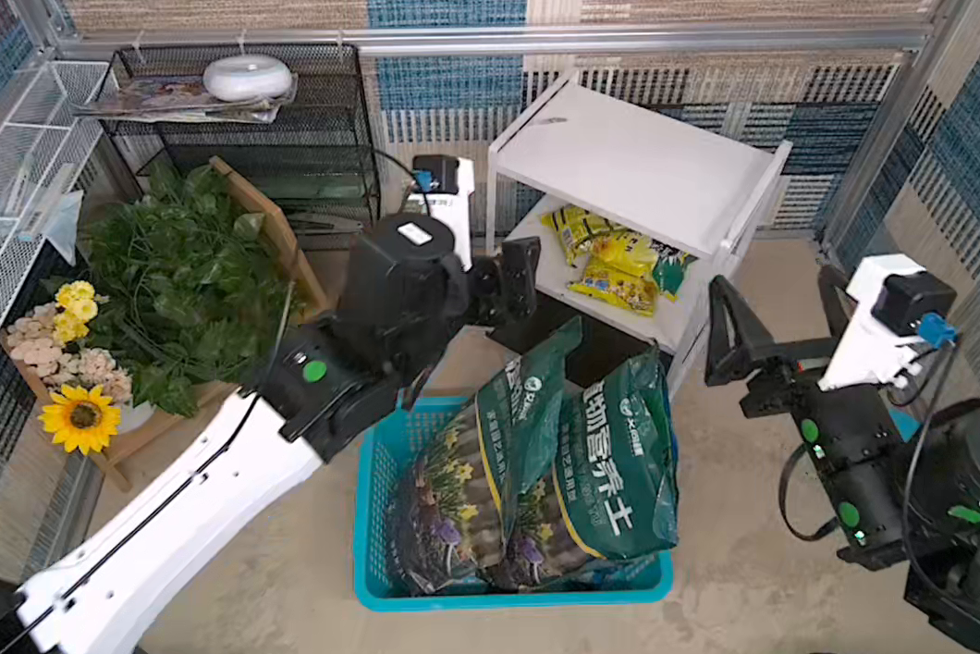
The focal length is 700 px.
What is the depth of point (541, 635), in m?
0.83
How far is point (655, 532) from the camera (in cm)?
63.2
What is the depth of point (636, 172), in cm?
81.9
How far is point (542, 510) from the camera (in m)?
0.77
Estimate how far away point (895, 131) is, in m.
1.07
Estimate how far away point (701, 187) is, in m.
0.80
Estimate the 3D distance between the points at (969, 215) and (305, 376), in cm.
91.8
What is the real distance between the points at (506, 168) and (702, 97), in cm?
42.0
